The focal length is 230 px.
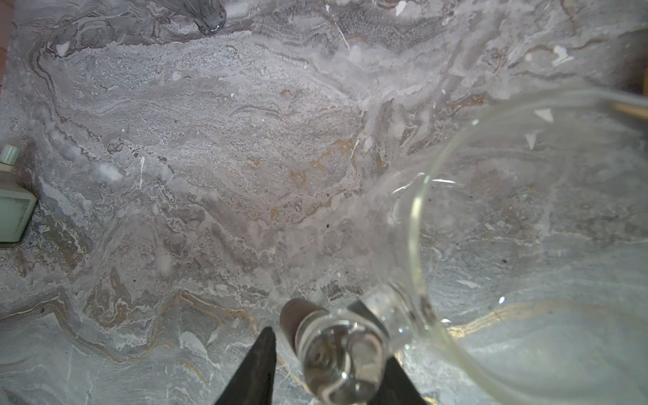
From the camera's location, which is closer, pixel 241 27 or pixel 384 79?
pixel 384 79

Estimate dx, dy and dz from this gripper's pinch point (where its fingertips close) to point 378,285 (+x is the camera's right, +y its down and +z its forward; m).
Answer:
(0.044, 0.000, 0.067)

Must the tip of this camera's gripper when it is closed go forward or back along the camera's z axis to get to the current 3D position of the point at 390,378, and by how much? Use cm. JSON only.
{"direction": "back", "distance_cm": 2.9}

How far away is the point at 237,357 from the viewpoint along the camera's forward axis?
17.6 centimetres

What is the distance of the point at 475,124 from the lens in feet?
0.53

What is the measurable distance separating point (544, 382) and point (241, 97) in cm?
28.9

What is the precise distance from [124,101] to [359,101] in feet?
0.81

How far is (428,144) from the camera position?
0.549 ft

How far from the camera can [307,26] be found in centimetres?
20.3

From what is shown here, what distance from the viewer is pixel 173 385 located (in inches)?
7.28

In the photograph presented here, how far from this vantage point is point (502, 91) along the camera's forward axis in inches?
6.35

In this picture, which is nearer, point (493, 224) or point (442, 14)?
point (493, 224)

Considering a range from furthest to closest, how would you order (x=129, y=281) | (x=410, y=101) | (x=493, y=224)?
(x=129, y=281) > (x=410, y=101) > (x=493, y=224)

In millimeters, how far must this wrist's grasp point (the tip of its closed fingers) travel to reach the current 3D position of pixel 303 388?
99

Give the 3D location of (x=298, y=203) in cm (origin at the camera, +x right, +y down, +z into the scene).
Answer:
(-1.5, -0.3, 18.3)

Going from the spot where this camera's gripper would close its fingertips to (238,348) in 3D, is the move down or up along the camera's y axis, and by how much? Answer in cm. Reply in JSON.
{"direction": "down", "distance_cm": 5.1}

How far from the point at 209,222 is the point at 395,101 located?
180 mm

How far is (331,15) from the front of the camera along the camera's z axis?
200 millimetres

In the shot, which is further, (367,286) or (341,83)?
(341,83)

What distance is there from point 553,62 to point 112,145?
15.16 inches

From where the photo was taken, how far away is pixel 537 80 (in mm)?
158

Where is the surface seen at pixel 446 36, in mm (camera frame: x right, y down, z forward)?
(99, -124, 175)

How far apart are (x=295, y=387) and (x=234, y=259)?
0.328 ft

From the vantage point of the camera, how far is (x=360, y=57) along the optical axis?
0.618 feet

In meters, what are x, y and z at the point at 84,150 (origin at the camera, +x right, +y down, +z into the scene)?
(-0.249, -0.059, 0.243)

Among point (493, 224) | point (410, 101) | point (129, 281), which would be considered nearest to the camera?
point (493, 224)

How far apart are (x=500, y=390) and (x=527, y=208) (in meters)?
0.11
